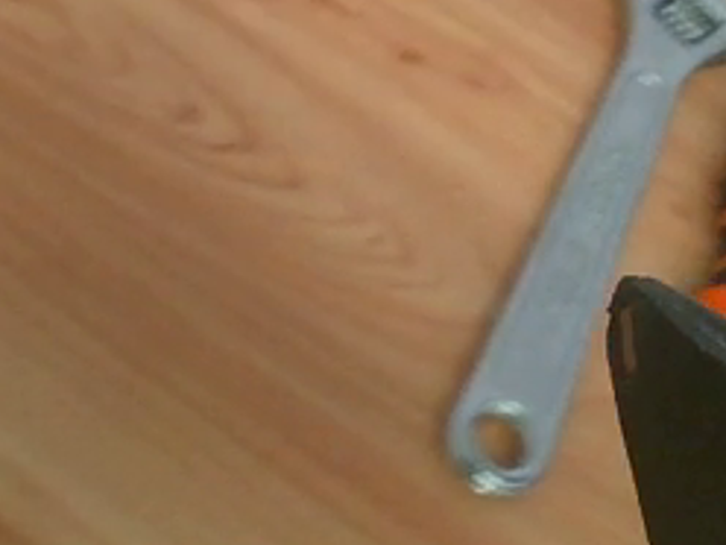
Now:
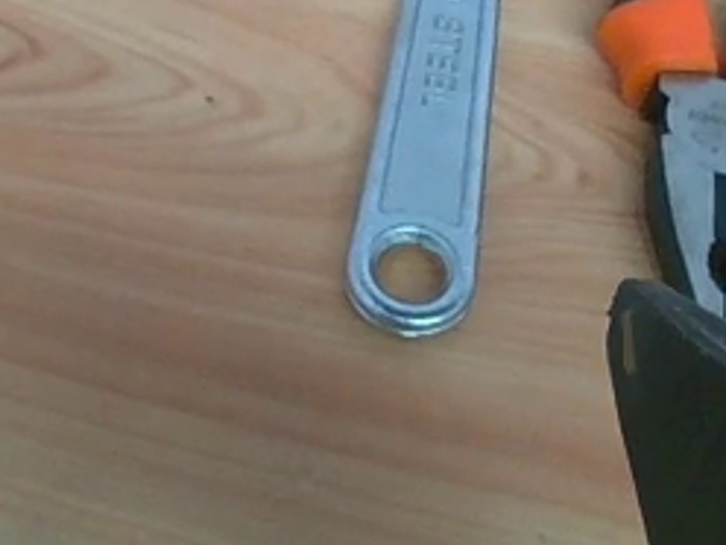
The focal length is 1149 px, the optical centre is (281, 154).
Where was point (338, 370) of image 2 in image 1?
[419, 497]
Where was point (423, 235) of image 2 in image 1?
[514, 414]
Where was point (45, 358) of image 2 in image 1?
[200, 403]
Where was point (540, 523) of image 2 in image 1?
out of view
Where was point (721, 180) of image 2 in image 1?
out of view
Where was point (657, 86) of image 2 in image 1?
out of view
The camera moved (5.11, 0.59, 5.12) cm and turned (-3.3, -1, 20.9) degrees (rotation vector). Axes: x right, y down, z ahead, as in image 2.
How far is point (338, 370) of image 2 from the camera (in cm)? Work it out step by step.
Match in image 1: (419, 497)
Lens distortion: small
With the camera's turn undone = (419, 497) rotated by (3.3, 1, -20.9) degrees = (537, 354)
Disparity in x = 537 − 338 = 199 px
Pixels from centre = 537 − 281 = 256 px
Depth = (focal length × move right − pixels from centre × move ahead) / disparity = (1149 × 5.11 − 256 × 5.12) / 199 = (5871.39 − 1310.72) / 199 = 4560.67 / 199 = 22.9 cm
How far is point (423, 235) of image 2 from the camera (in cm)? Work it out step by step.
Match in image 1: (514, 414)
Lens distortion: small
With the camera's turn undone = (514, 414) rotated by (3.3, 1, -20.9) degrees = (598, 245)
Disparity in x = 598 − 423 = 175 px
Pixels from centre = 598 − 281 = 317 px
Depth = (focal length × move right − pixels from centre × move ahead) / disparity = (1149 × 5.11 − 317 × 5.12) / 175 = (5871.39 − 1623.04) / 175 = 4248.35 / 175 = 24.3 cm
